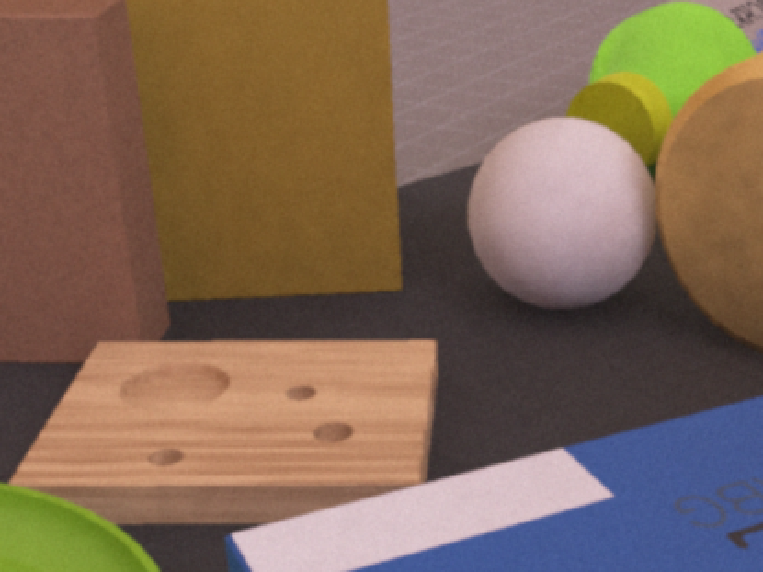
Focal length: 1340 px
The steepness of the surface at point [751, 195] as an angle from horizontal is 90 degrees.
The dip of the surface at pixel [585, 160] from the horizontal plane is 38 degrees.
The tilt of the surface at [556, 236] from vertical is 7 degrees.
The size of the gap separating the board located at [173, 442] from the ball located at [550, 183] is 31 millimetres.
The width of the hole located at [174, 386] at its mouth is 24 millimetres.
